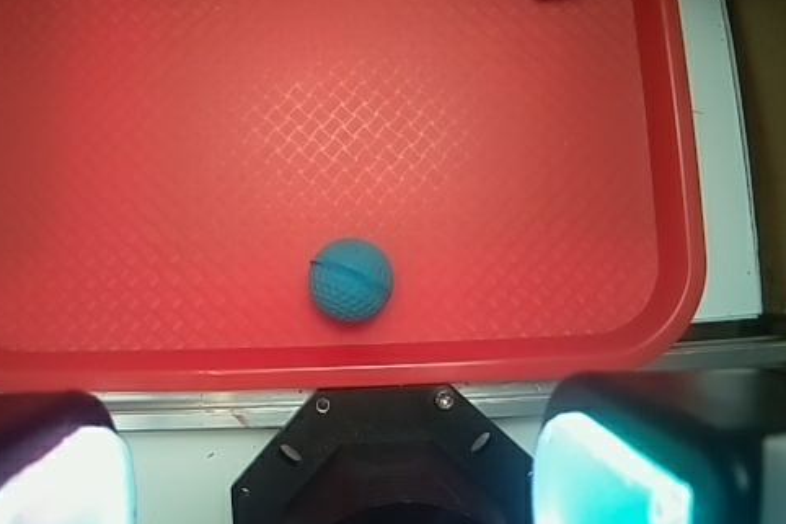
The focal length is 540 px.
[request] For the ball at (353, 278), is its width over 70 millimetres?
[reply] nope
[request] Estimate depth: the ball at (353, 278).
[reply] around 271 millimetres
